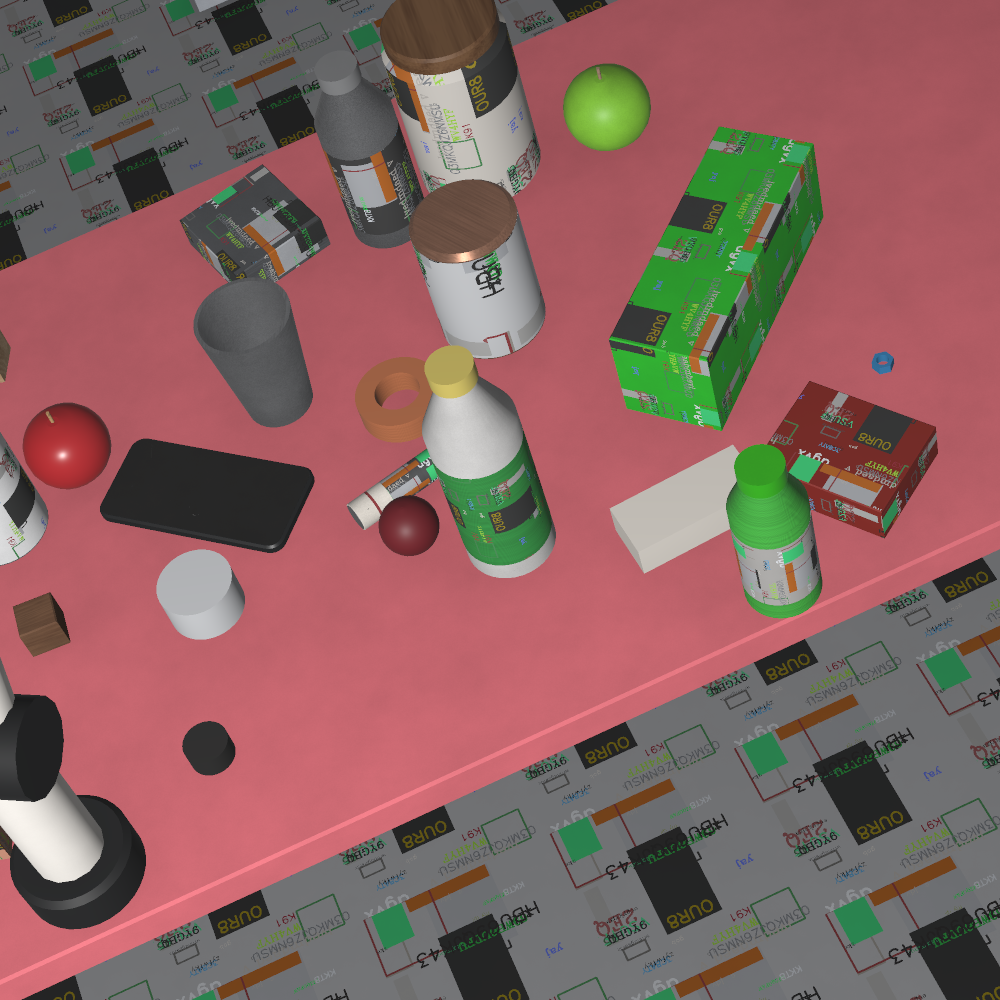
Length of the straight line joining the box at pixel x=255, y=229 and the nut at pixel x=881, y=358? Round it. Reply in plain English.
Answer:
My estimate is 0.5 m.
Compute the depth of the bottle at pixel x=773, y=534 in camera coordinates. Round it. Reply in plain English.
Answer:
1.4 m, roughly.
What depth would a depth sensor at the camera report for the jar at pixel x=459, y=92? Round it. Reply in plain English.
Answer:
1.6 m, roughly.
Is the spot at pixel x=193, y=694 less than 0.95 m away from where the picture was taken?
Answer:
no
